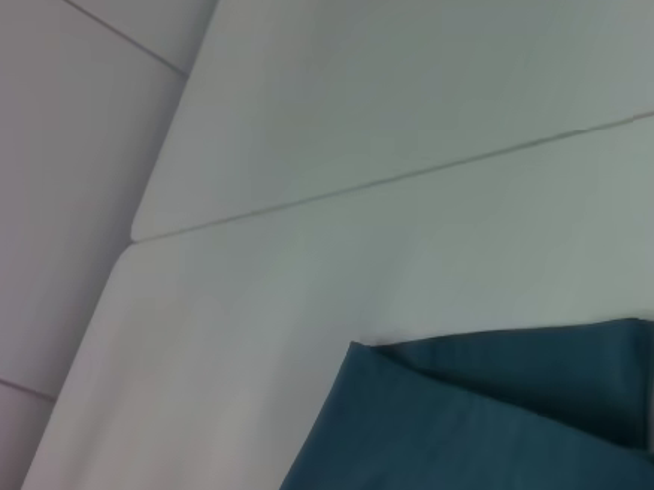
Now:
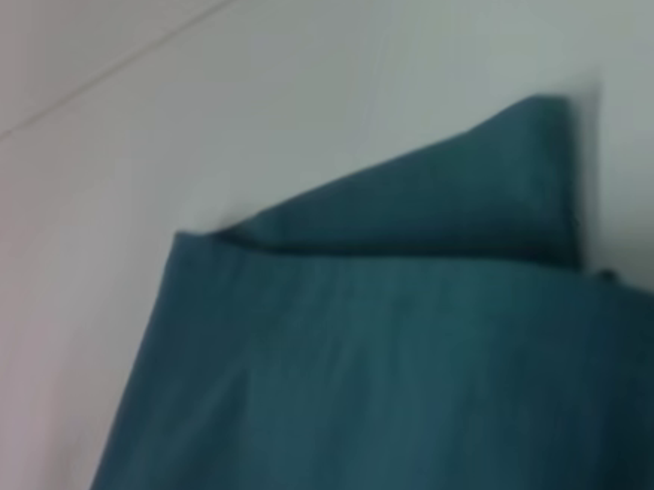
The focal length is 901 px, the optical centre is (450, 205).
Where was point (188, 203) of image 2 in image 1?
[360, 319]
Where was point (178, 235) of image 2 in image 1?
[353, 343]
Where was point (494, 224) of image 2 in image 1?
[591, 397]
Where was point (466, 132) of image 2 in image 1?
[581, 324]
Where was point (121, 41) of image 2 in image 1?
[324, 176]
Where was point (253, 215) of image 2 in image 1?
[411, 342]
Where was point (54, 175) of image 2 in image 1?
[250, 266]
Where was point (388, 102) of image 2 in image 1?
[528, 285]
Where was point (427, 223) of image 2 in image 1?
[543, 383]
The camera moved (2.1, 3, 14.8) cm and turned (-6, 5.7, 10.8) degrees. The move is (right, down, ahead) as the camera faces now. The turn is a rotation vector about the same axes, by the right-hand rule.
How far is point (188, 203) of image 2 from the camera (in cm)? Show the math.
Match in image 1: (360, 319)
Lens distortion: small
With the camera's turn undone = (360, 319) rotated by (6, -5.7, -10.8) degrees = (284, 249)
Parallax in x = 284 - 188 = 96 px
Pixels from centre = 284 - 450 = -166 px
Depth = (focal length · move right - pixels from centre · move ahead) / parallax = (901 · 2.1 - (-166) · 14.8) / 96 = (1892.1 - (-2456.8)) / 96 = 4348.9 / 96 = 45.3 cm
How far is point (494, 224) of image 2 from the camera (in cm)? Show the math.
Match in image 1: (591, 397)
Lens distortion: small
With the camera's turn undone = (591, 397) rotated by (6, -5.7, -10.8) degrees = (523, 278)
Parallax in y = 278 - 224 = 54 px
Pixels from centre = 278 - 205 = 73 px
Depth = (focal length · move down - pixels from centre · move ahead) / parallax = (901 · 3 - 73 · 14.8) / 54 = (2703 - 1080.4) / 54 = 1622.6 / 54 = 30.0 cm
